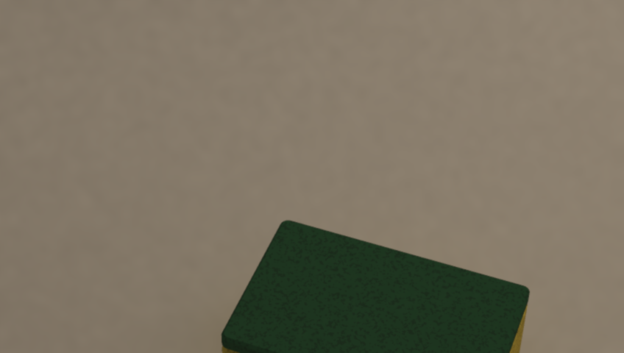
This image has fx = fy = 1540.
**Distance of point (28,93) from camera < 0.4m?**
No.

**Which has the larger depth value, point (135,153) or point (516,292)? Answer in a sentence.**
I'd go with point (135,153).

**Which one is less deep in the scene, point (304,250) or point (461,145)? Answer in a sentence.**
That would be point (304,250).

